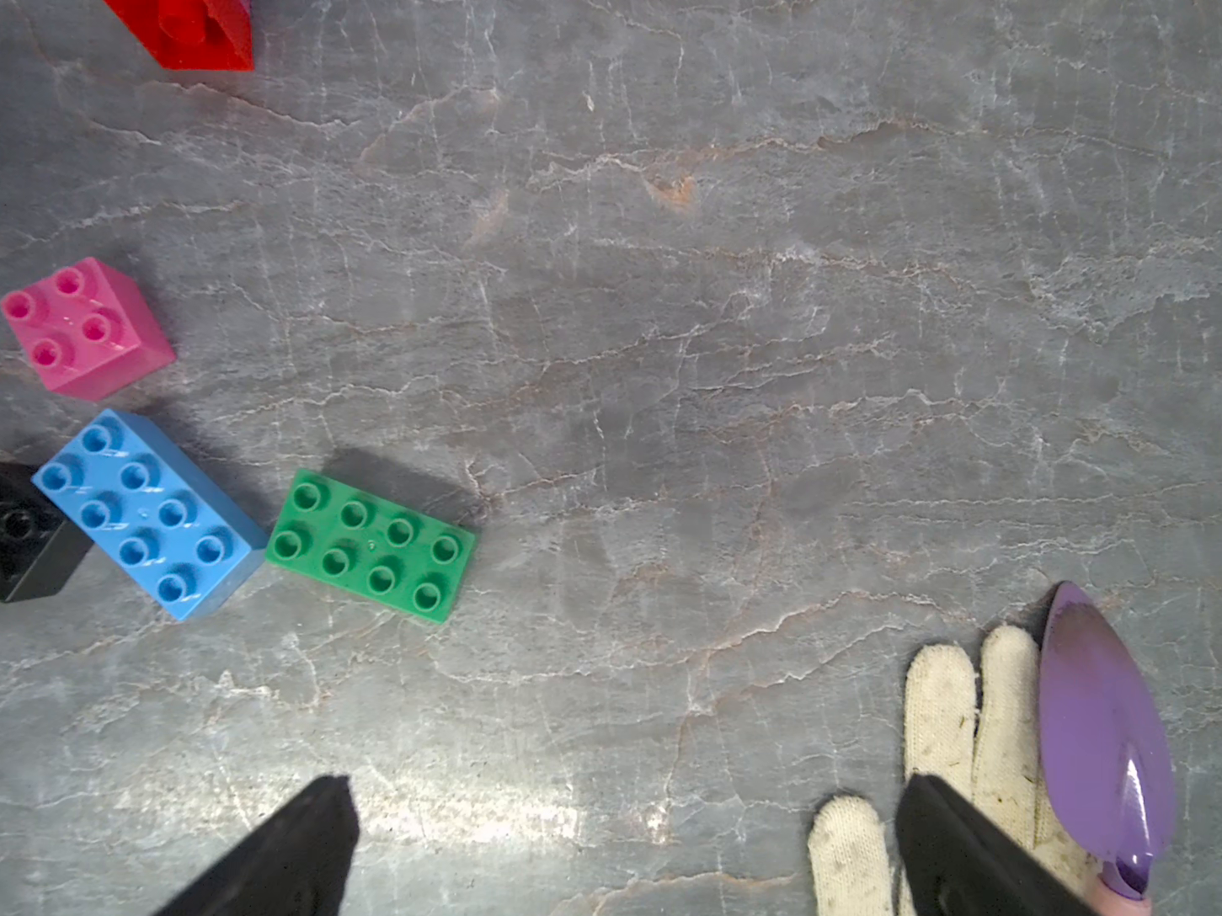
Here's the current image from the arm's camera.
Question: Packing a shelf left to right in the order shown in the photo, does the white glove go in after or before the green brick at (356, 541)?
Answer: after

Question: If a robot sorting these two by position mixed up its rule and ordered them left-to-right instead of right-to-left, which comes first, the lego at (125, 486) or the green brick at (356, 541)?
Answer: the lego

Question: If a vertical line swept across the image from right to left, which would it hit last: the lego at (125, 486) or the white glove?
Answer: the lego

